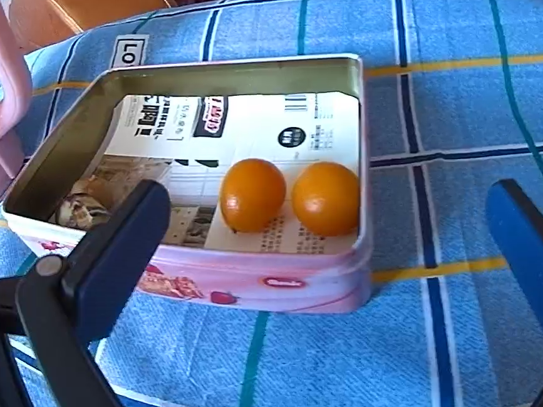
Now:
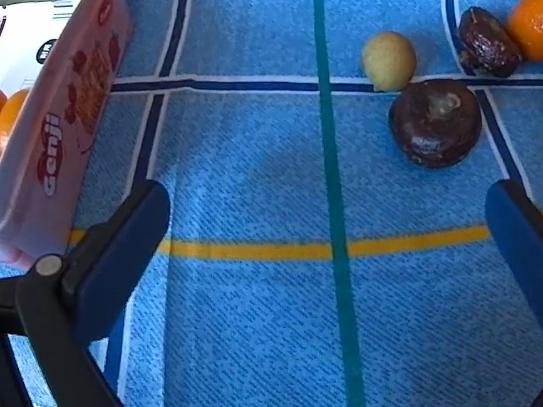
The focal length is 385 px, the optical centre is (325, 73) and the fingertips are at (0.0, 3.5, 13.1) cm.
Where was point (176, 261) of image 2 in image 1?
[477, 274]
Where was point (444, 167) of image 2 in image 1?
out of view
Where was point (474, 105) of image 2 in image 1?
out of view
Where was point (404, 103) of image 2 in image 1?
out of view
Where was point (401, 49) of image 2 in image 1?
out of view
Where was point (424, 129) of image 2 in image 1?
out of view
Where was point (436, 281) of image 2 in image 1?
out of view
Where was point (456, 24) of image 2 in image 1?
out of view
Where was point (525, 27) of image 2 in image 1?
out of view
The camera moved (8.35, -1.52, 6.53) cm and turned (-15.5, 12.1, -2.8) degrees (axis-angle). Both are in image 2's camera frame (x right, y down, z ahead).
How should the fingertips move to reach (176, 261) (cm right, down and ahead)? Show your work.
Same point in image 1: (477, 274)
Lens distortion: too large to triangulate
Estimated depth ≈ 11.6 cm
Right of the camera ≈ -5.2 cm
Down from the camera ≈ 6.6 cm
Offset = (right, down, depth) − fingertips = (-5.2, 6.6, 11.6) − (0.0, 3.5, 13.1) = (-5.2, 3.1, -1.5) cm
Would the fingertips close on that exact spot? no
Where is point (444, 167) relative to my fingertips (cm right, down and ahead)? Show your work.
Same point in image 1: out of view, so can't triangulate
Estimated depth ≈ 14.5 cm
Right of the camera ≈ 4.7 cm
Down from the camera ≈ 3.7 cm
Offset = (right, down, depth) − fingertips = (4.7, 3.7, 14.5) − (0.0, 3.5, 13.1) = (4.7, 0.2, 1.4) cm
Would the fingertips close on that exact spot? maybe
